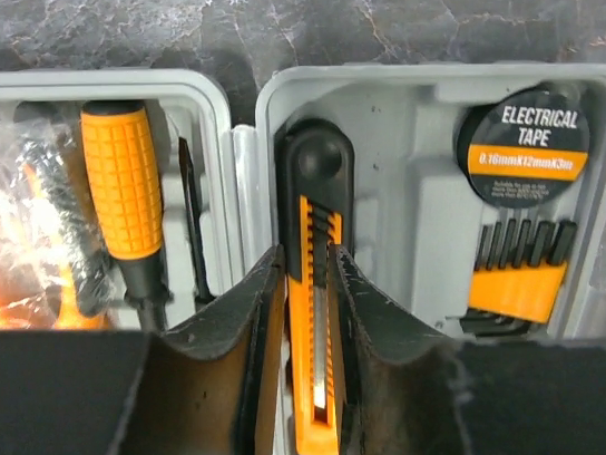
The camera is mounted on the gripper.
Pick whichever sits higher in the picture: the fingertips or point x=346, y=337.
the fingertips
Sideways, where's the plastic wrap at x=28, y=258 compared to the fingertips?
99 mm to the left
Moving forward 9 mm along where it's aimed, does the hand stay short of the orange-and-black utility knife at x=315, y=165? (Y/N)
Y
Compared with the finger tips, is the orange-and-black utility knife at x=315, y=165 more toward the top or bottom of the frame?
top
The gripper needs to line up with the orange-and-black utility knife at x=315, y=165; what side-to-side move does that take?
4 mm to the right
